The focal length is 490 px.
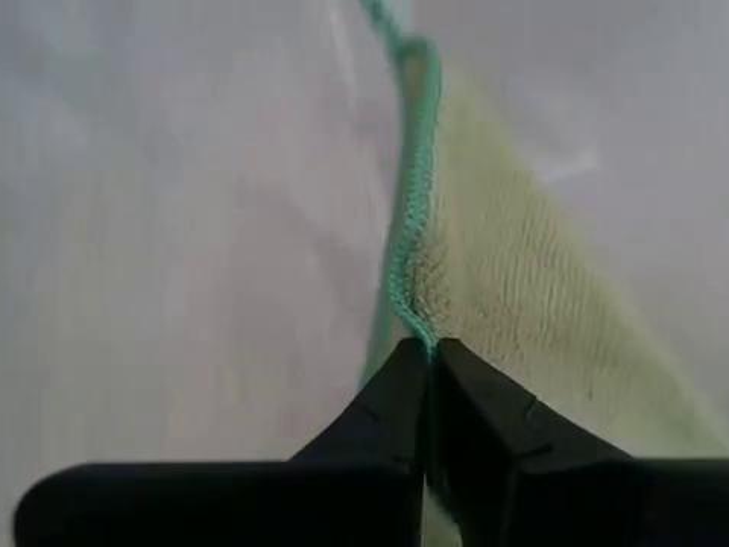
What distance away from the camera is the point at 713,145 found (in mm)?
144

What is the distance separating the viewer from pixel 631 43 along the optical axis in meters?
0.16

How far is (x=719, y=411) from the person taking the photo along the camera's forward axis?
0.429ft

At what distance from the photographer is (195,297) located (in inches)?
7.42

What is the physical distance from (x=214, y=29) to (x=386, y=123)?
89mm

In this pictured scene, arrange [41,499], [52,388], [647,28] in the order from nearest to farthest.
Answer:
1. [41,499]
2. [647,28]
3. [52,388]

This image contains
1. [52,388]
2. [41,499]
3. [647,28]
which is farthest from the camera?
[52,388]

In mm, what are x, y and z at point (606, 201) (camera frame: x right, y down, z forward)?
(75, -22, 150)

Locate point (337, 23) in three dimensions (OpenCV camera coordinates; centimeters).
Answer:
(-1.0, -9.5, 18.8)

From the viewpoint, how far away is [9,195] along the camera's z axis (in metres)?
0.23

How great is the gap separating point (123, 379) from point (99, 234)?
0.06m

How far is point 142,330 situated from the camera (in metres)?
0.19

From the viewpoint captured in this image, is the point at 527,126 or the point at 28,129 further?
the point at 28,129

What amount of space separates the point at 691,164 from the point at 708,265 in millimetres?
31

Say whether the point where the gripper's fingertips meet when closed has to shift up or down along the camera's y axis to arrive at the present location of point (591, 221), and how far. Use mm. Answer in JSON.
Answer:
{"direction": "up", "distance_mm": 35}

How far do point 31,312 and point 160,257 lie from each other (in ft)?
0.22

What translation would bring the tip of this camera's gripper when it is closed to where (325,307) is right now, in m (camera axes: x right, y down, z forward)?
(-0.028, -0.007, 0.062)

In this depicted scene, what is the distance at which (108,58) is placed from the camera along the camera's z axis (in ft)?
0.72

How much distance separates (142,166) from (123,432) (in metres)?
0.11

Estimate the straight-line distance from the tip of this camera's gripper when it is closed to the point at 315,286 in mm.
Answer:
74

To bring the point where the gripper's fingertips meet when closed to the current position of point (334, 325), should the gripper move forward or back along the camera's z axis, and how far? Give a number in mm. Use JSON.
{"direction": "forward", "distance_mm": 60}

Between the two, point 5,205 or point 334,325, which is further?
point 5,205

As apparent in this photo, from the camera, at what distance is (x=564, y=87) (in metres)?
0.16

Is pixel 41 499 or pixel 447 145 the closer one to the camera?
pixel 41 499

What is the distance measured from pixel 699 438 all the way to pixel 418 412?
0.11 meters

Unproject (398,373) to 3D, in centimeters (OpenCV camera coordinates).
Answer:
(0.6, 1.7, 8.5)

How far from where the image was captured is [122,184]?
0.21 metres
